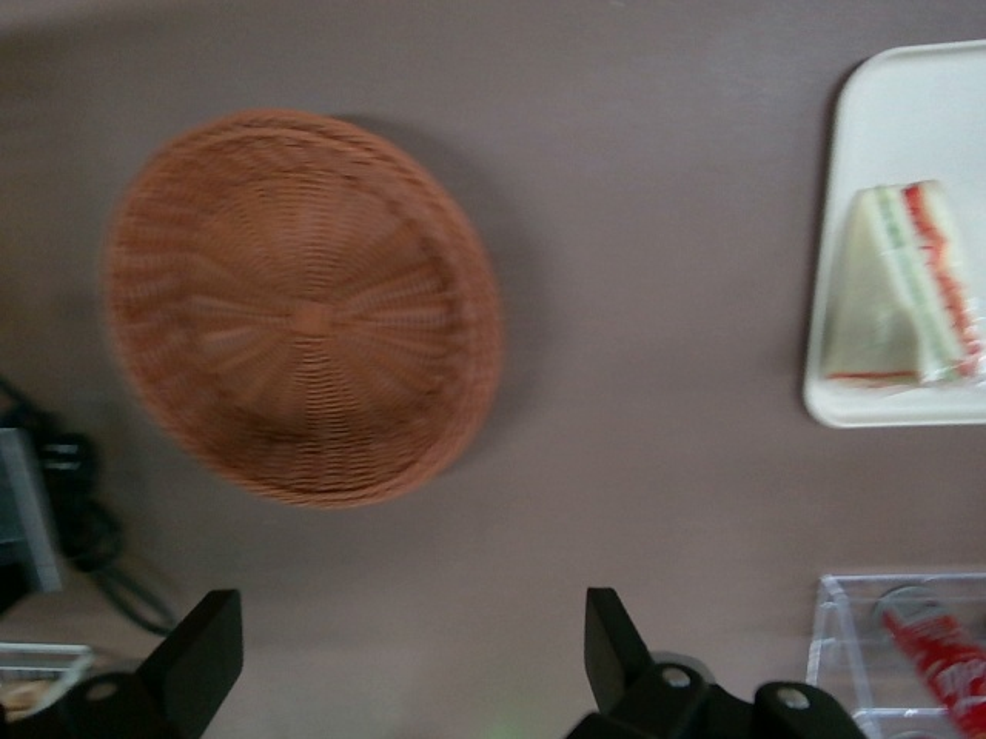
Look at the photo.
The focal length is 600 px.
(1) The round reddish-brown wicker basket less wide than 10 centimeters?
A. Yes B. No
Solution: B. No
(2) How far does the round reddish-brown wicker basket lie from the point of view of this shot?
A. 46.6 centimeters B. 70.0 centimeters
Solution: A. 46.6 centimeters
